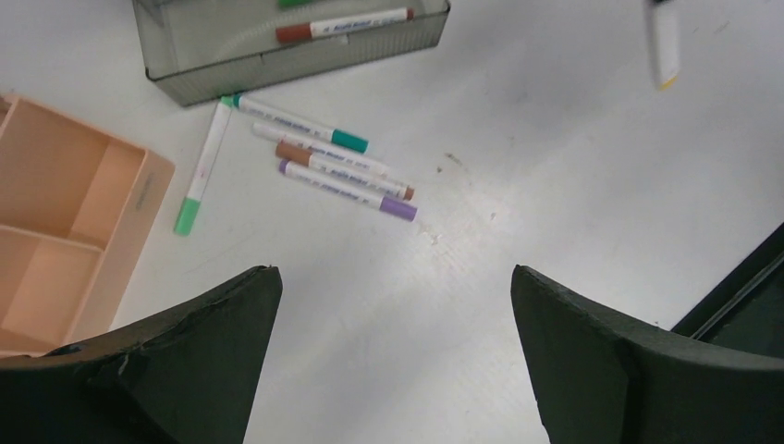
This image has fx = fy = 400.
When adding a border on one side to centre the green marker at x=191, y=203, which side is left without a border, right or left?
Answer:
Right.
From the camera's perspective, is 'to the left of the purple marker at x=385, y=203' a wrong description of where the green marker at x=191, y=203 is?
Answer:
No.
